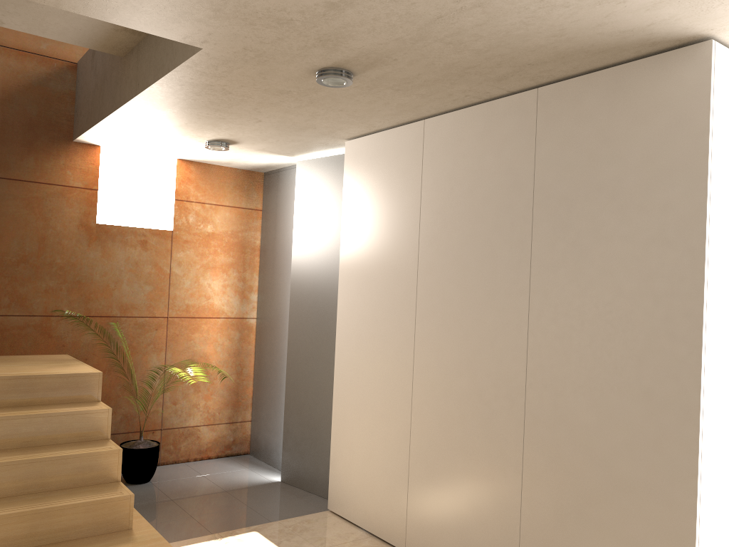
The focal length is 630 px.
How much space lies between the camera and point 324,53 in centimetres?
273

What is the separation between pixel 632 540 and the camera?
2.51 m

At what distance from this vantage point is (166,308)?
5177mm

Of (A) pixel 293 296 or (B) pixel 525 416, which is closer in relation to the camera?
(B) pixel 525 416

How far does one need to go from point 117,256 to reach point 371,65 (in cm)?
299

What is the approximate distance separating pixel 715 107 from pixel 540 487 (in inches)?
68.9

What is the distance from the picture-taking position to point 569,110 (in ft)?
9.34

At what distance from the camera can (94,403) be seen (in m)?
3.85

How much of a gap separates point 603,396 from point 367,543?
1.80m

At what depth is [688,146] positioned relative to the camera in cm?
241

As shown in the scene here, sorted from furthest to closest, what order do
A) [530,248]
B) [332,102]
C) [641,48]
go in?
1. [332,102]
2. [530,248]
3. [641,48]

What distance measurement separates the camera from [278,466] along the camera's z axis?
5214mm

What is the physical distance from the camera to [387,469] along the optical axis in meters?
3.74

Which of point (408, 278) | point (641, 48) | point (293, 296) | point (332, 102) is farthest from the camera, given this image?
point (293, 296)

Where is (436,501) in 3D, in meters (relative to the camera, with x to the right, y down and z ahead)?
(0.39, 1.23, 3.40)

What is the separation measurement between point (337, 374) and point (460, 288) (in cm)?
126

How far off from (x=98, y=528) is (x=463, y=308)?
2.18 m

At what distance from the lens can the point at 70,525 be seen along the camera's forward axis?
313 centimetres

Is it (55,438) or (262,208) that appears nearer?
(55,438)

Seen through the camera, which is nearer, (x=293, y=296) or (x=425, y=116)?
(x=425, y=116)

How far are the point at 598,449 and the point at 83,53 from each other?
15.0ft

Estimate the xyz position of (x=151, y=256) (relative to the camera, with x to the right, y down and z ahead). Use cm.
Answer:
(-172, -14, 510)

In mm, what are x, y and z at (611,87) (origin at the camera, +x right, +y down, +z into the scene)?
(1049, -792, 2686)
